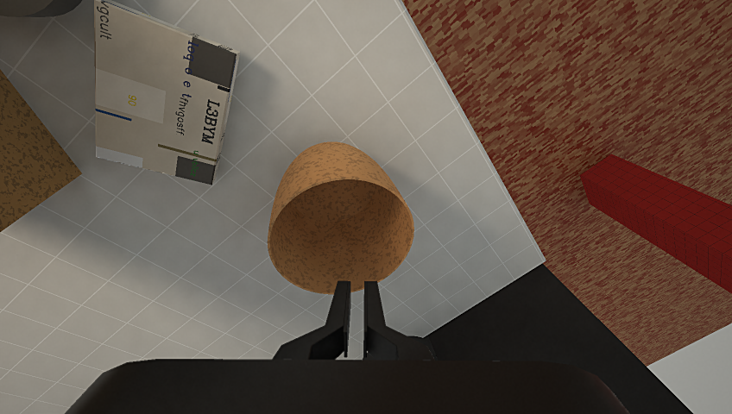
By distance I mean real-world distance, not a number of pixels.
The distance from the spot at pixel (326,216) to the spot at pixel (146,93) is 0.13 m.
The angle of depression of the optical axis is 56°.
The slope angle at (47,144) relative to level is 90°.
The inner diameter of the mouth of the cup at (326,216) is 0.08 m.
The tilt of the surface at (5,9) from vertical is 90°.
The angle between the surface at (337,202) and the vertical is 90°.
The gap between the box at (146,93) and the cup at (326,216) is 0.04 m.
